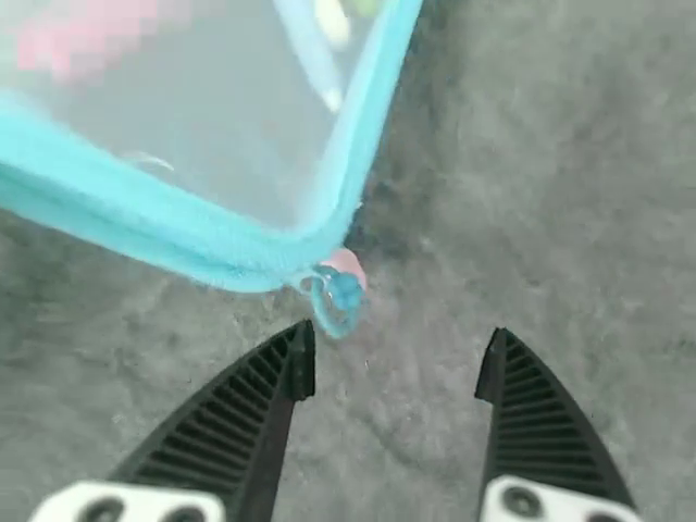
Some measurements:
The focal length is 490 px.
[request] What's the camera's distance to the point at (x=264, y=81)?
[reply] 21.6 cm.
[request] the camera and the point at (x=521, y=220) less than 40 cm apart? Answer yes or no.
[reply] Yes.
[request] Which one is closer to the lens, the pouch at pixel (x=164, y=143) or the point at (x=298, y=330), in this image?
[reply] The point at (x=298, y=330).
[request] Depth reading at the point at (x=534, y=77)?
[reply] 23.0 cm.
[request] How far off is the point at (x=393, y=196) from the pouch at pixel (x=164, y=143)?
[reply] 10.3 cm.
